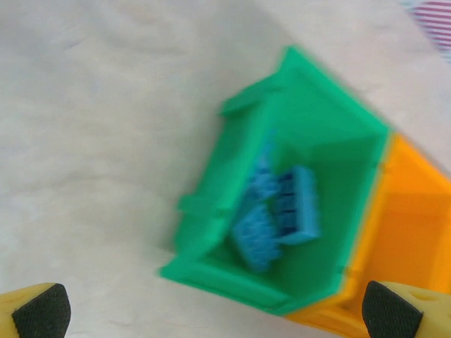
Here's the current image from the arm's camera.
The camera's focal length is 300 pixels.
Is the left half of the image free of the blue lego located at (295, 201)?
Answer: Yes.
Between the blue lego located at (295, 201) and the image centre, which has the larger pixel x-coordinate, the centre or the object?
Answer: The object.
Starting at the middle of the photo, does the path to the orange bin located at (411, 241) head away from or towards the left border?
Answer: Away from.
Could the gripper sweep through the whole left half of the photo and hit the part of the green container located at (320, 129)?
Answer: No.
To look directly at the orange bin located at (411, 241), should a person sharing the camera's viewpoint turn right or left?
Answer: Right.
